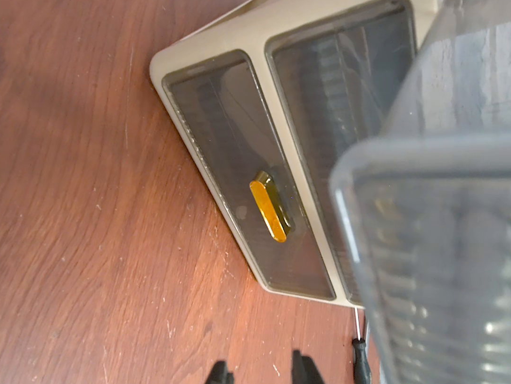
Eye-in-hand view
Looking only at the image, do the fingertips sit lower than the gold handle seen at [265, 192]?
yes
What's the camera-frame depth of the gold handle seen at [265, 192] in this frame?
19.7 cm
